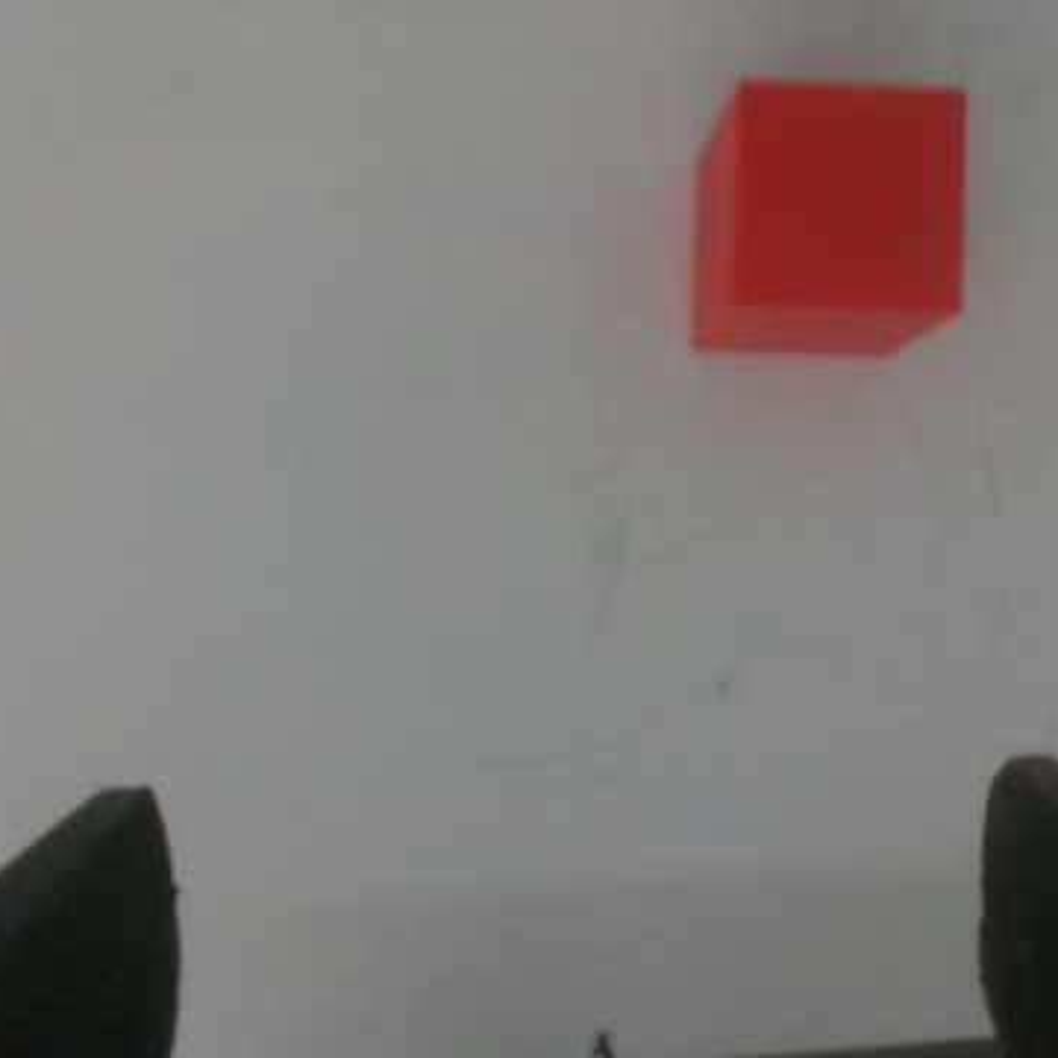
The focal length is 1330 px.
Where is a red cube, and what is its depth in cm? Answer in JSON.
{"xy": [830, 171], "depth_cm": 27.4}
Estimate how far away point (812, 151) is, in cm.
27.5
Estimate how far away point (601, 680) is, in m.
0.320
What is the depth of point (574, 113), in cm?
32.5
